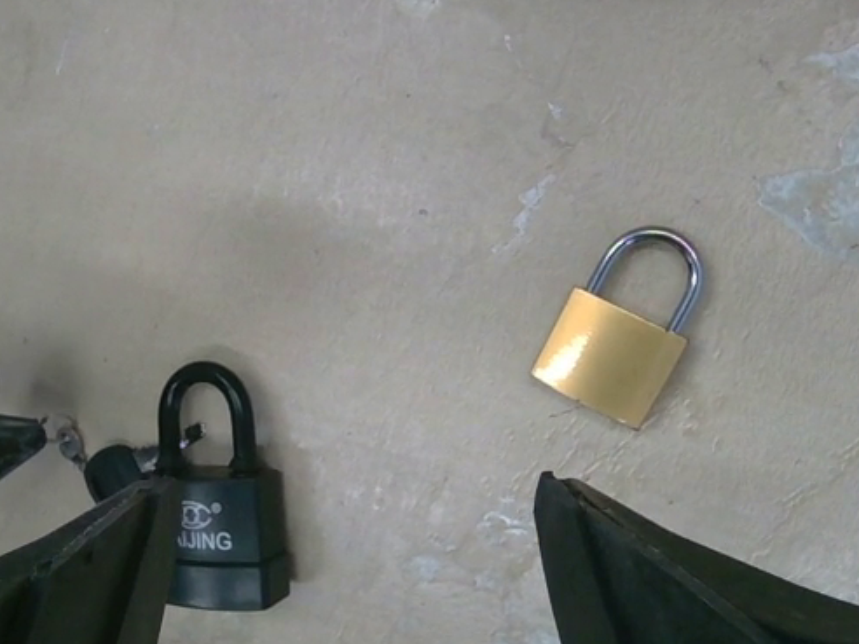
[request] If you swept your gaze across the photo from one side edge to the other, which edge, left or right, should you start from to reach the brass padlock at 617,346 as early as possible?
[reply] Right
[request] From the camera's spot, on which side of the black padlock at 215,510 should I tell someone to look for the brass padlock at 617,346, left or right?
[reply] Right
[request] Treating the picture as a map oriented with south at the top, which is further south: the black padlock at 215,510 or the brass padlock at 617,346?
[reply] The brass padlock
